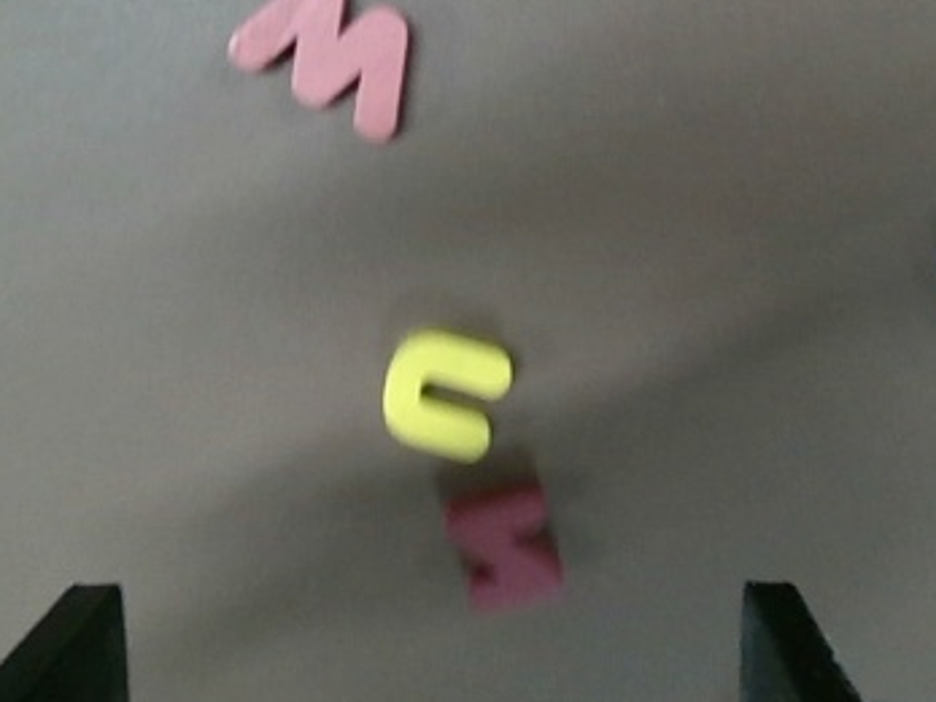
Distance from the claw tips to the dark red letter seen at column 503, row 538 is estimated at 59 mm.
